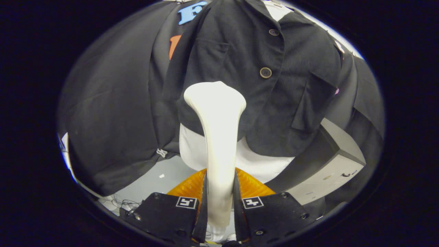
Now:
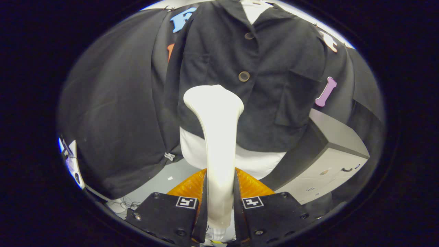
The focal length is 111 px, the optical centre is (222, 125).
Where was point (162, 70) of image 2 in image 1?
[161, 62]
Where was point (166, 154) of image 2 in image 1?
[158, 150]
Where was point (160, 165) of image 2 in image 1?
[151, 161]
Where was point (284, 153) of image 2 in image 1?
[292, 158]
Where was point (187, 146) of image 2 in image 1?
[187, 146]
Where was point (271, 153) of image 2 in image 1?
[281, 158]
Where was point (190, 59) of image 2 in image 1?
[204, 46]
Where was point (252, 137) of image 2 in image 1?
[265, 140]
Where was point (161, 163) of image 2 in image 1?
[152, 159]
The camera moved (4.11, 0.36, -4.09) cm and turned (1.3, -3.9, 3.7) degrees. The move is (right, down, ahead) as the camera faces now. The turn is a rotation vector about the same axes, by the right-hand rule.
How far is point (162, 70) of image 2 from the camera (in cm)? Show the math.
Match in image 1: (161, 62)
Lens distortion: too large to triangulate
Estimated depth ≈ 66.0 cm
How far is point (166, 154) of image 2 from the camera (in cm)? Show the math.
Match in image 1: (158, 150)
Lens distortion: too large to triangulate
Estimated depth ≈ 132.4 cm
